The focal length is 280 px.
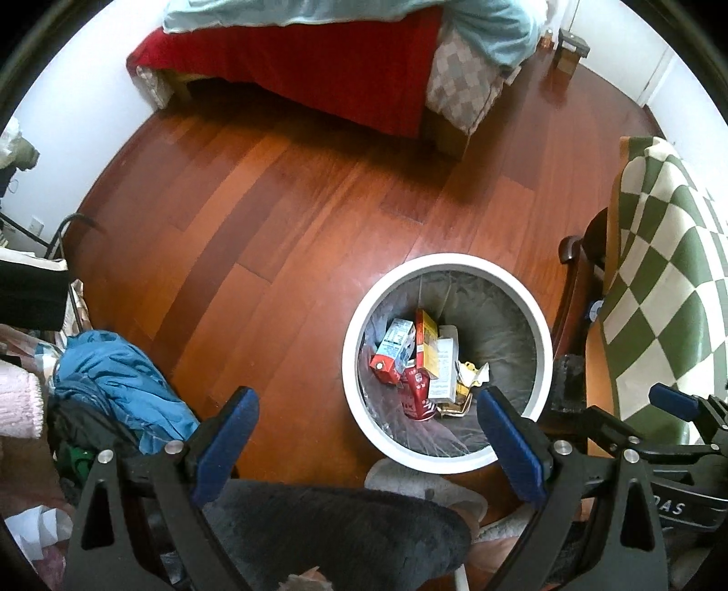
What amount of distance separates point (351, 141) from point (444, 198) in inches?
13.18

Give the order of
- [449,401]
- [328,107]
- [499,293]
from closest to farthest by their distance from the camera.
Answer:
[499,293], [449,401], [328,107]

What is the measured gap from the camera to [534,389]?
0.916 feet

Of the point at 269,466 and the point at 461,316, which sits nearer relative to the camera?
the point at 461,316

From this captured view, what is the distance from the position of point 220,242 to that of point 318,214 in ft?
0.899

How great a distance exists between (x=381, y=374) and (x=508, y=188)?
0.629 meters

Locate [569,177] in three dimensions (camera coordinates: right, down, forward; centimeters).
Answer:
(67.8, -43.6, 66.7)

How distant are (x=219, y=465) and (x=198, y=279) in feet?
2.257

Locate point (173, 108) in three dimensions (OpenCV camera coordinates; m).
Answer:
(-0.997, -1.037, 0.902)

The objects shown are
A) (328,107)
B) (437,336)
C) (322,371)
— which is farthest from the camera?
(328,107)

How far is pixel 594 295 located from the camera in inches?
19.25

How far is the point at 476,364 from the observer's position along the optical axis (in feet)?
1.473

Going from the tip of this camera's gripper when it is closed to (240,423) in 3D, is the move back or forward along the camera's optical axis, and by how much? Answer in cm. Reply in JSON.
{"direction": "back", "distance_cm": 3.8}

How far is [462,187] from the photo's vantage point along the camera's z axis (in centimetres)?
65.8

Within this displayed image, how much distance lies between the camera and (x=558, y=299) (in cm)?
56.4

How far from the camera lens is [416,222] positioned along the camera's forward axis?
2.079 ft

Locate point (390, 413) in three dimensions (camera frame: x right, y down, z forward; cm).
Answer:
(3.4, 14.4, 36.3)

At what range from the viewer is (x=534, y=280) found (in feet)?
1.905

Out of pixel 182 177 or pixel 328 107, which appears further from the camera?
pixel 182 177

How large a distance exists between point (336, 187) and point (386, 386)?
0.515 metres

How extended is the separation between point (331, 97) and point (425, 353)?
67.6 cm

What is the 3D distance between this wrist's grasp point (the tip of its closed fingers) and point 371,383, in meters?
0.227

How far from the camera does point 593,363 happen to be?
29.8 centimetres

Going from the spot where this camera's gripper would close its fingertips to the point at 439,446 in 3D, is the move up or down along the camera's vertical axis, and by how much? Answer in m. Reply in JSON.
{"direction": "down", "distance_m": 0.133}

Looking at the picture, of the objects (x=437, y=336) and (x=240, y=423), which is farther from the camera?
(x=437, y=336)

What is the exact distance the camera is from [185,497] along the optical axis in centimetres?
4.7

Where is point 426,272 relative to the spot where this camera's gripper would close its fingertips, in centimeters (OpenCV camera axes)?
(7.0, -7.7, 18.4)
